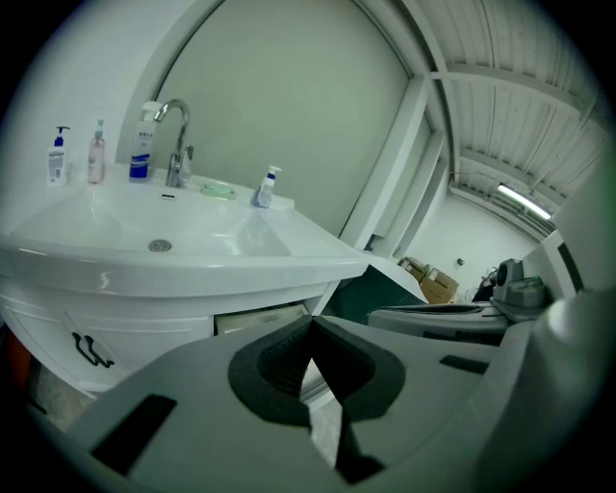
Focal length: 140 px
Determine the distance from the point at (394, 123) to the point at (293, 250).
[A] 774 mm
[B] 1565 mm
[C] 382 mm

[B] 1565 mm

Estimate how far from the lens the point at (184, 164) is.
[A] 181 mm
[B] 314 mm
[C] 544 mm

[B] 314 mm

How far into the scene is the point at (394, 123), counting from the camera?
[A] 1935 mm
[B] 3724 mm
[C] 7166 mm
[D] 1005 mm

[D] 1005 mm

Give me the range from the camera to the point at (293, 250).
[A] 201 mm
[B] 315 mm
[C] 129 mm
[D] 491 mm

[B] 315 mm

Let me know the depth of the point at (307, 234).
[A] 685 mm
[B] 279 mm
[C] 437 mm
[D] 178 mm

[C] 437 mm

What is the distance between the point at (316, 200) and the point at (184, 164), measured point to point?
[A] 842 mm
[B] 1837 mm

[A] 842 mm

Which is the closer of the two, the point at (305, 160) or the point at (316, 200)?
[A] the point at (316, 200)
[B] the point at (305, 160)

[B] the point at (305, 160)

